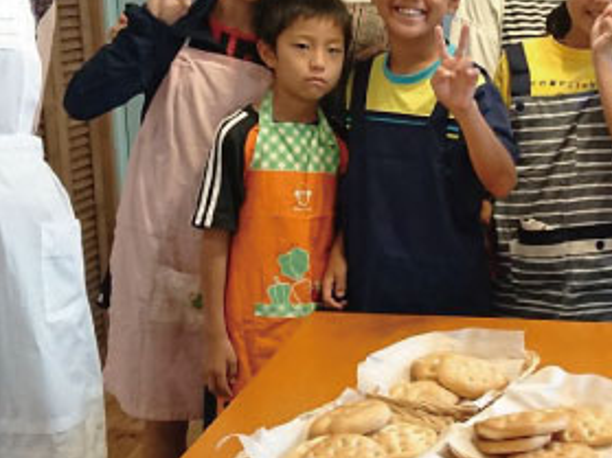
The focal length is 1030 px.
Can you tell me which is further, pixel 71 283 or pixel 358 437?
pixel 71 283

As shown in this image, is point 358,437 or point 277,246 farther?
point 277,246

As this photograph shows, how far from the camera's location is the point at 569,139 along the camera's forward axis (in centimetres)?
172

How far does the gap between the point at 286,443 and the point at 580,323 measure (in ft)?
2.14

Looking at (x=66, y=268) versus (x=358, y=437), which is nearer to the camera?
(x=358, y=437)

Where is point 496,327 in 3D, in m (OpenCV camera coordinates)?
(0.30, 0.16, 1.62)

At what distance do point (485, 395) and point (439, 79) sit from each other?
0.50 metres

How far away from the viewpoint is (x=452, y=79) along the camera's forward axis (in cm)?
153

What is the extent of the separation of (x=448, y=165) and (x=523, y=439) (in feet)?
2.03

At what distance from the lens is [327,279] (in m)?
1.78

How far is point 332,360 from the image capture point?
1497 millimetres

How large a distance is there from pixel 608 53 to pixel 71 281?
0.93m

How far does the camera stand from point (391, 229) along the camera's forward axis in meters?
1.71

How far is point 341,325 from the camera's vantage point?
5.39 feet

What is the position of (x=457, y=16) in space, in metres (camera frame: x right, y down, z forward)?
(0.30, -0.42, 2.01)

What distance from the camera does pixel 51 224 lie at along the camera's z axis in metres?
1.62

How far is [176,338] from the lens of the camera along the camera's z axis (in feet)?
6.71

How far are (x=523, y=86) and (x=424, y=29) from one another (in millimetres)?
219

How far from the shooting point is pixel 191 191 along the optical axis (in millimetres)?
1959

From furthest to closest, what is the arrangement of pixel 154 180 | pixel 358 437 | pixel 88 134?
pixel 88 134
pixel 154 180
pixel 358 437

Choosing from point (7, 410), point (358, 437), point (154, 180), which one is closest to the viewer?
point (358, 437)

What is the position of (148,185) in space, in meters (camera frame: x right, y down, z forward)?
(-0.30, -0.08, 1.99)

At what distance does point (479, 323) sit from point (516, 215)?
0.75ft
